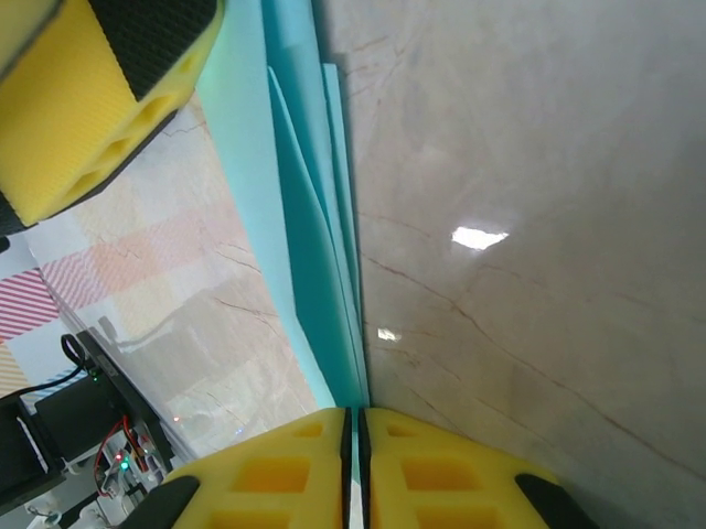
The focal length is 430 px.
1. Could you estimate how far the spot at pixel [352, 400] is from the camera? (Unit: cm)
9.1 cm
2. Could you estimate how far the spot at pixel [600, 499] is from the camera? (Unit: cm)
5.9 cm
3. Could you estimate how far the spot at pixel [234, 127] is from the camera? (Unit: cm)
8.1 cm
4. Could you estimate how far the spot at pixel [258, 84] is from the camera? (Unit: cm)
7.0 cm
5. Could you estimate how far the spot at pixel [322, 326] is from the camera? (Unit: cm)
8.7 cm
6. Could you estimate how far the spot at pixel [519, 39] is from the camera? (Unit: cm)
4.3 cm
